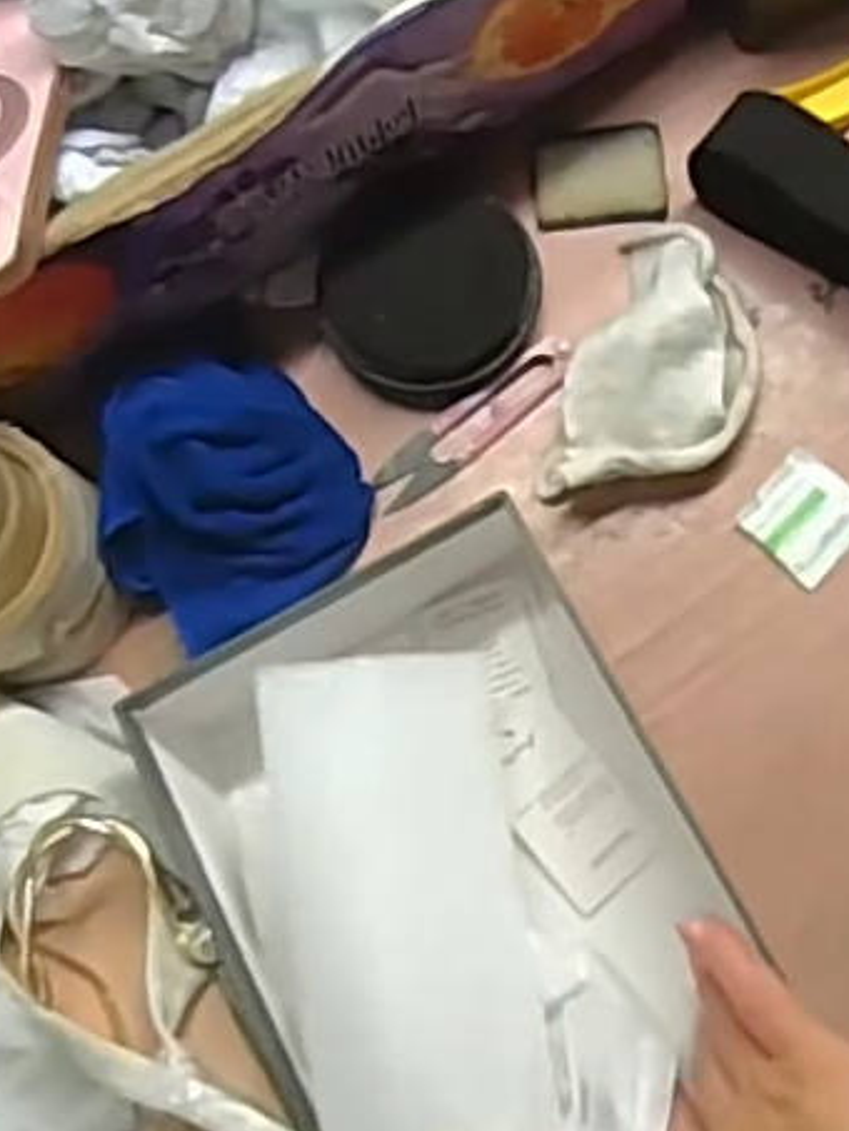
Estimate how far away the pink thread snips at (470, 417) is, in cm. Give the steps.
Opposite edges: (377, 502), (570, 352)
Actual size ≈ 10.5 cm
Apparent size = √((570 - 377)² + (502 - 352)²) = 244 px
Focal length ≈ 1510 px
Distance = focal length × actual size / apparent size = 1510 × 10.5 / 244 = 65.0 cm
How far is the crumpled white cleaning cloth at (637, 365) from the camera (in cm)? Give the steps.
Opposite edges: (683, 223), (616, 486)
Actual size ≈ 11.3 cm
Apparent size = √((683 - 616)² + (486 - 223)²) = 271 px
Distance = focal length × actual size / apparent size = 1510 × 11.3 / 271 = 63.0 cm
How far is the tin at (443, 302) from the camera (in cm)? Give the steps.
Opposite edges: (318, 302), (541, 302)
Actual size ≈ 9.5 cm
Apparent size = 541 - 318 = 223 px
Distance = focal length × actual size / apparent size = 1510 × 9.5 / 223 = 64.3 cm
